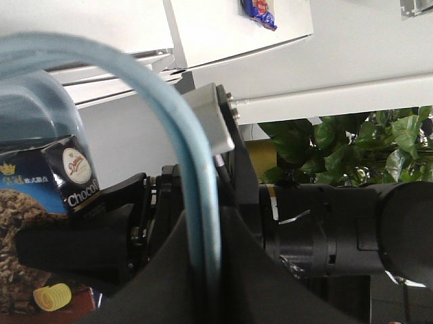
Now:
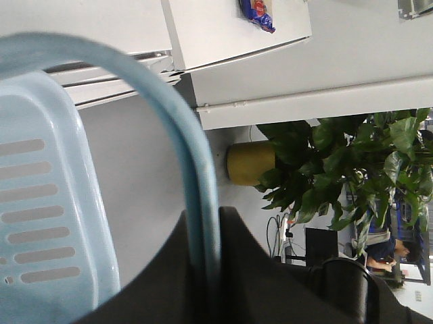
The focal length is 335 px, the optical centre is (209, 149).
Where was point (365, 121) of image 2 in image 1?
[366, 119]
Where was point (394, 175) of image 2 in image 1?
[396, 174]
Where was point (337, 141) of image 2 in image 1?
[339, 139]
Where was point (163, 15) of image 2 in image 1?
[163, 13]
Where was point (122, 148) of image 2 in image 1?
[123, 147]
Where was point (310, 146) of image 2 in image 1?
[312, 144]
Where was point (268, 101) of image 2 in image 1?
[270, 99]
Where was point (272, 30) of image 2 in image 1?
[274, 27]
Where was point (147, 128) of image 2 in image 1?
[148, 127]
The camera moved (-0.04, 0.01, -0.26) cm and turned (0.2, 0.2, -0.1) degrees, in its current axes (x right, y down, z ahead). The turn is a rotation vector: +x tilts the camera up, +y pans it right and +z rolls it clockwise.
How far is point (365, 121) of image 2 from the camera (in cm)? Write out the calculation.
Same point in image 1: (366, 119)
Lens distortion: small
Corrected for the turn = (366, 119) rotated by (-0.2, -0.2, 0.1) degrees = (365, 120)
Parallax in y = 120 - 121 = -1 px, too small to triangulate
Depth by eye ≈ 150.2 cm
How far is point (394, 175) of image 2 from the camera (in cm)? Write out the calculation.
Same point in image 1: (396, 174)
Lens distortion: small
Corrected for the turn = (396, 174) rotated by (-0.2, -0.2, 0.1) degrees = (394, 175)
Parallax in x = 394 - 394 = 0 px, too small to triangulate
Depth by eye ≈ 125.9 cm
